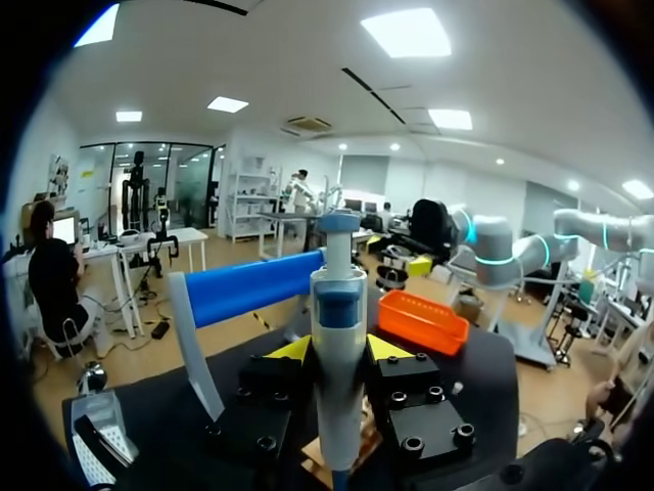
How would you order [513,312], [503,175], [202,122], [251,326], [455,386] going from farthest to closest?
[503,175] > [202,122] > [513,312] > [251,326] > [455,386]

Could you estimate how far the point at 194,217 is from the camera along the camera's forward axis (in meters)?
4.798

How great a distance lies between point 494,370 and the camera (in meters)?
0.445

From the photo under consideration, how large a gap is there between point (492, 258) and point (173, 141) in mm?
6057

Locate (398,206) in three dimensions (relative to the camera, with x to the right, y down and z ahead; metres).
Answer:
(1.585, -1.295, 5.394)

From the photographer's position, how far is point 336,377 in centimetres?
10.0

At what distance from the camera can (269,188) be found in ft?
15.667

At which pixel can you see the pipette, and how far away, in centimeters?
[337,339], 9.5 centimeters

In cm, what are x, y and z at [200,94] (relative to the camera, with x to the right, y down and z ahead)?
(-201.5, -238.7, 204.8)

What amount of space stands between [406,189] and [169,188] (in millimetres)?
6056

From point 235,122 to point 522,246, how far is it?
4.855 m

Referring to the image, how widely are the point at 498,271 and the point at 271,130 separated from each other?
16.844 feet

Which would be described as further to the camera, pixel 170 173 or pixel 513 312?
pixel 170 173

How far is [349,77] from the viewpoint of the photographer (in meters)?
1.871

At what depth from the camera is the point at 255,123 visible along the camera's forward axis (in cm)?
365.8

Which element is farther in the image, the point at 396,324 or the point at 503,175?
the point at 503,175

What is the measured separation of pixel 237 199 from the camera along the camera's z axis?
13.639 ft

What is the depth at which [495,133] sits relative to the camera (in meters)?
2.298
